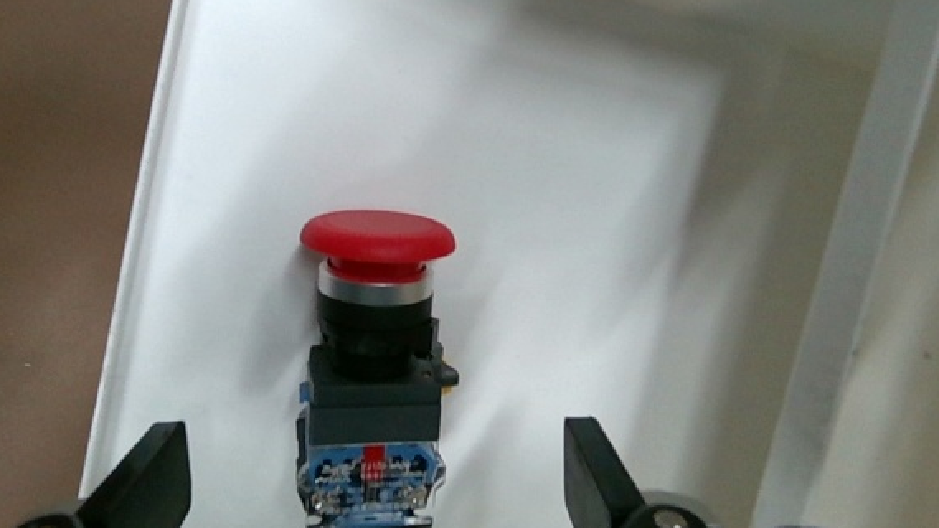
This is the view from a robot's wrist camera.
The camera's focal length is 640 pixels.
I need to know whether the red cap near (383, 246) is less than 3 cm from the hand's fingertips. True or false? False
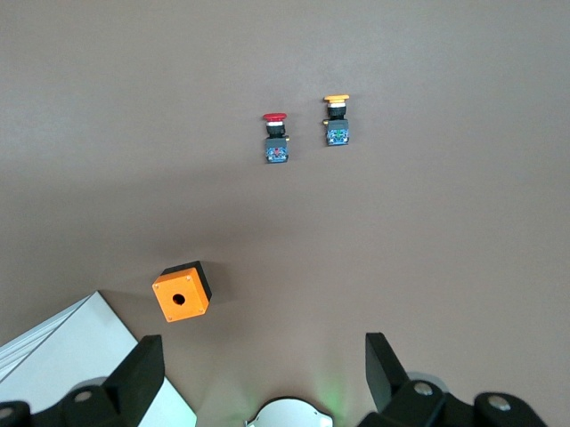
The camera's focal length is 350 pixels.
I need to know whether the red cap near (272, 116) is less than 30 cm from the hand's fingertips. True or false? False
